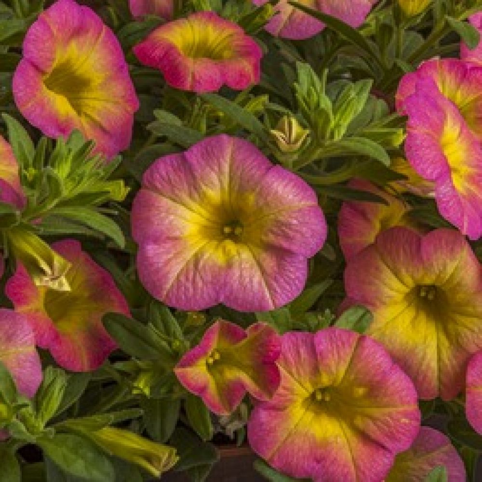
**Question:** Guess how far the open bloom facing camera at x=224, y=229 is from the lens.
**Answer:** 282 millimeters

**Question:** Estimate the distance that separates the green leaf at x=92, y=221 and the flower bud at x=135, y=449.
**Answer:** 38 millimeters

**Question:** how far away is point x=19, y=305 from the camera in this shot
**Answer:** 264 millimeters

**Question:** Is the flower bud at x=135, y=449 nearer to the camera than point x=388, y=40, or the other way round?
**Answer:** the flower bud at x=135, y=449

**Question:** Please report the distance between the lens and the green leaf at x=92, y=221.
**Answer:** 261 millimeters

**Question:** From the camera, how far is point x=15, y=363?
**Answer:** 257 millimeters

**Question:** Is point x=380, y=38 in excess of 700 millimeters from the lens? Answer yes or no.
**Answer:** no

